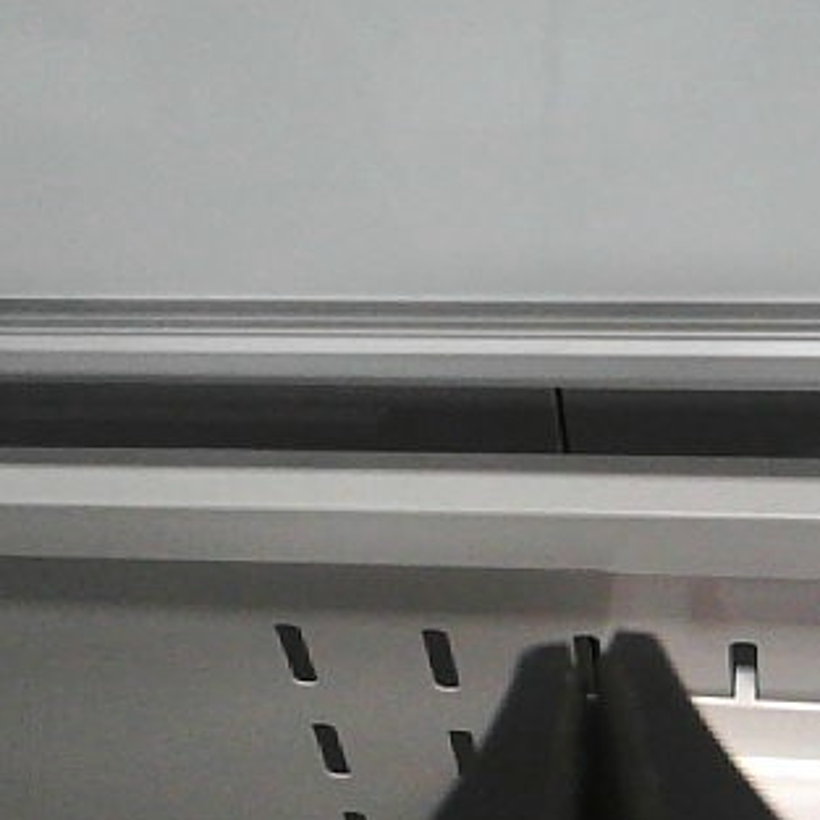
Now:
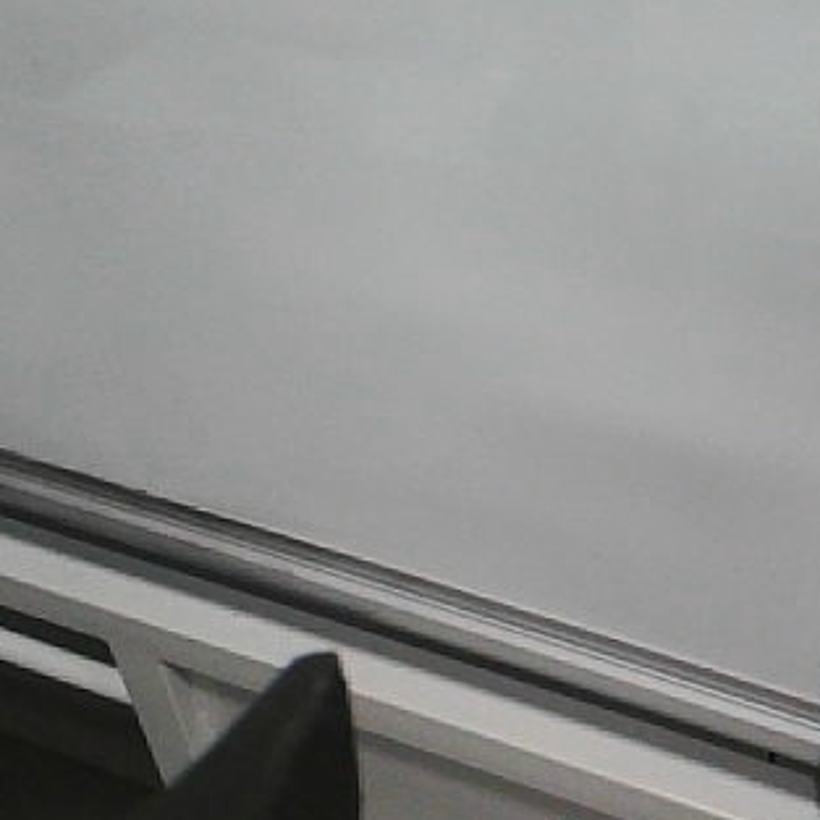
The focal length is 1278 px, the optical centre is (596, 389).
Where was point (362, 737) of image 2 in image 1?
[27, 588]
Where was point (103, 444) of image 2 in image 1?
out of view
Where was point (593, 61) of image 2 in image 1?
out of view
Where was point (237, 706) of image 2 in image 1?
out of view
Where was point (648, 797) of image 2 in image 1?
[344, 517]
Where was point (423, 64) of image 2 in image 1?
out of view
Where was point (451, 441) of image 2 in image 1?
out of view
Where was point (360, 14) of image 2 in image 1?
out of view
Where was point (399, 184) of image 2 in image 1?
out of view
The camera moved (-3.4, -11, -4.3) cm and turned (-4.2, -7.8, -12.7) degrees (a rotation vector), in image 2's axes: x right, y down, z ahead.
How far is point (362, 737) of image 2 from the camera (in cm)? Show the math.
Same point in image 1: (27, 588)
Lens distortion: small
Corrected for the turn = (27, 588) rotated by (4.2, 7.8, 12.7) degrees = (208, 382)
Disparity in y = 382 - 737 = -355 px
Pixels from centre = 382 - 389 = -7 px
Depth = (focal length · move down - pixels from centre · move ahead) / disparity = (1278 · (-11) - (-7) · (-4.3)) / (-355) = (-14058 - 30.1) / (-355) = -14088.1 / (-355) = 39.7 cm
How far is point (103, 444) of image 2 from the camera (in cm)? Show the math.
Same point in image 1: out of view, so can't triangulate
Depth by eye ≈ 34.2 cm
